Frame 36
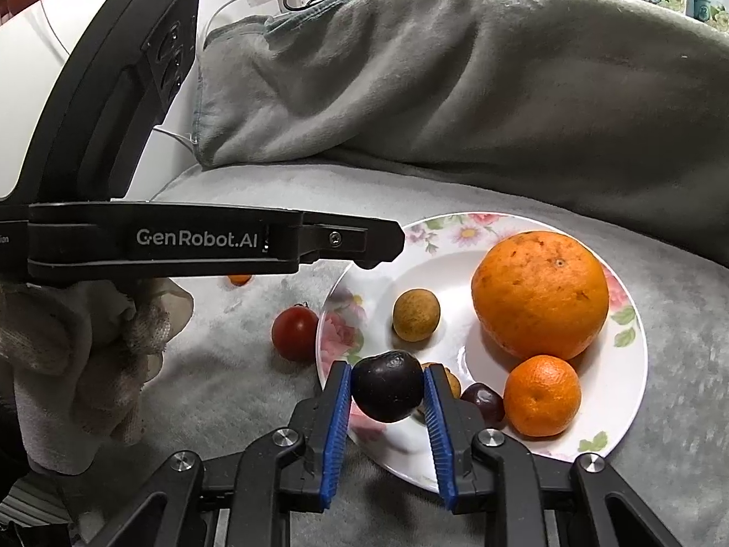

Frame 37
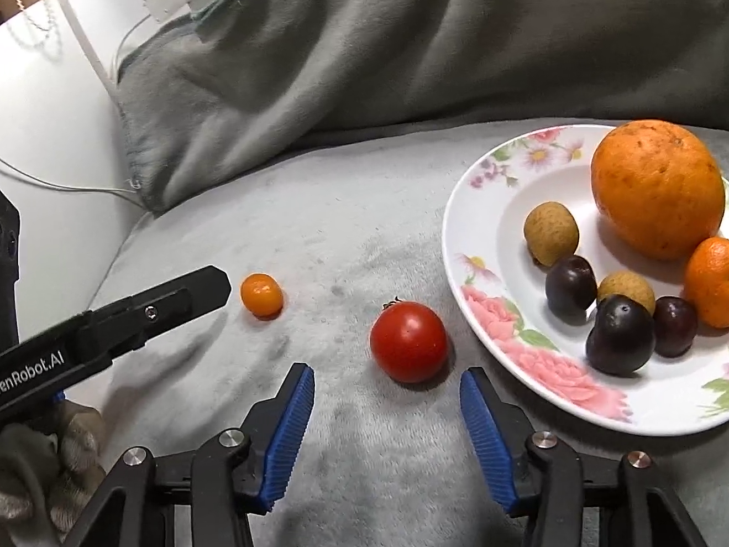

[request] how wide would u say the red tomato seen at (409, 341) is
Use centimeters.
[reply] approximately 3.2 cm
